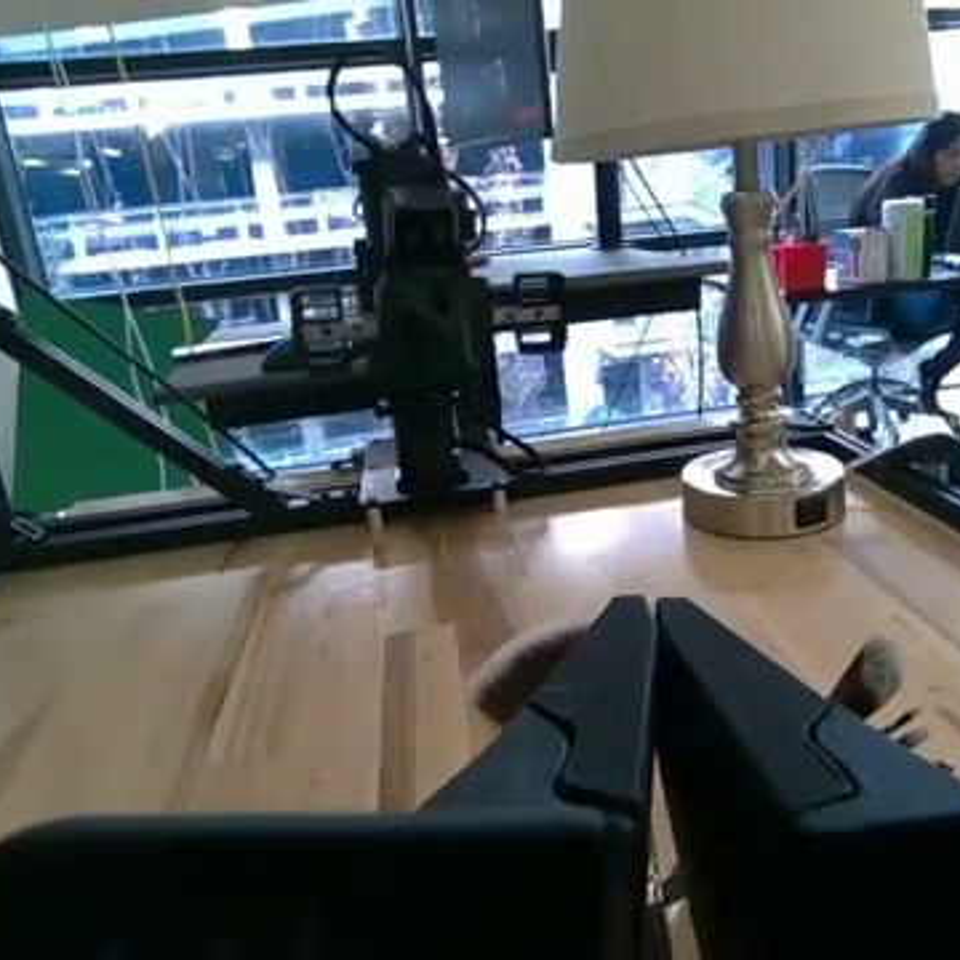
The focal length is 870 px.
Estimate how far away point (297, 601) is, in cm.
60.6
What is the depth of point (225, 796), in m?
0.402
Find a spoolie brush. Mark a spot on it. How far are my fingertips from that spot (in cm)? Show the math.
Where the fingertips would meet: at (665, 629), depth ≈ 10.9 cm
Spoolie brush: at (508, 678), depth ≈ 25.2 cm
Forward = object depth − fingertip depth = 25.2 − 10.9 = 14.3 cm
Right of the fingertips ≈ -3.2 cm
Down from the fingertips ≈ 3.9 cm
Total distance = √(forward² + right² + down²) = √(14.3² + (-3.2)² + 3.9²) = 15.2 cm
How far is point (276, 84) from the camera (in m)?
3.513
